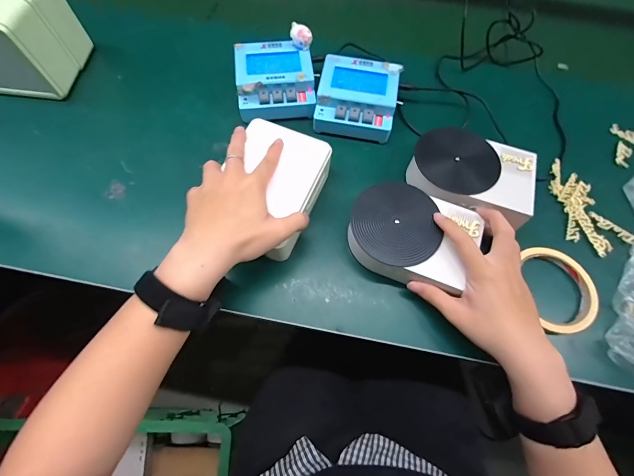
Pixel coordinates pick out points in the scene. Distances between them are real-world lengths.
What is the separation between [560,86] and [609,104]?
302 mm

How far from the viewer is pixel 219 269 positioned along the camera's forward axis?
0.863 feet

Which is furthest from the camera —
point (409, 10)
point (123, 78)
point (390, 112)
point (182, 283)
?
point (409, 10)

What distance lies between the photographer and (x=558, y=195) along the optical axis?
401 millimetres

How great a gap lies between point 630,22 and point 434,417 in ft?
2.618

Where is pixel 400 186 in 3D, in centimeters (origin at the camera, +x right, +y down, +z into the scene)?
(9.5, -5.8, 35.4)

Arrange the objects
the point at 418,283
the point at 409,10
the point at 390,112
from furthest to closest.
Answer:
the point at 409,10, the point at 390,112, the point at 418,283

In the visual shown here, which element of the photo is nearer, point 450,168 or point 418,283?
point 418,283

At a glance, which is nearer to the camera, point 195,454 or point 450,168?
point 450,168

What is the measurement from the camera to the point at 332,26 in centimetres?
57.5

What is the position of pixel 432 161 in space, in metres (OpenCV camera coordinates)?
(0.132, -0.087, 0.358)

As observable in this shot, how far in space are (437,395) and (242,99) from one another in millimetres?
469

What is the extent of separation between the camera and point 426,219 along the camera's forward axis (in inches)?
13.11

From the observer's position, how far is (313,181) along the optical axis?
0.344m

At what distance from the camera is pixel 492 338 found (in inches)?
11.40

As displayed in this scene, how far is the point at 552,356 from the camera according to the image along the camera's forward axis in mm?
281

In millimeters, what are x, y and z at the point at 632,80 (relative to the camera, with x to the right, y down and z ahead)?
(627, -312, 623)

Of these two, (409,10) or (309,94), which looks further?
(409,10)

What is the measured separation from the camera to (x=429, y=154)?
14.21 inches

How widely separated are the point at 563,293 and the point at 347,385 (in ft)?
0.961

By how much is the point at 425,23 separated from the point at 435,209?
39.8 centimetres

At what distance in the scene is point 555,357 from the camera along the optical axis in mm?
281

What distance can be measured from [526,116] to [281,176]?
1.234 ft
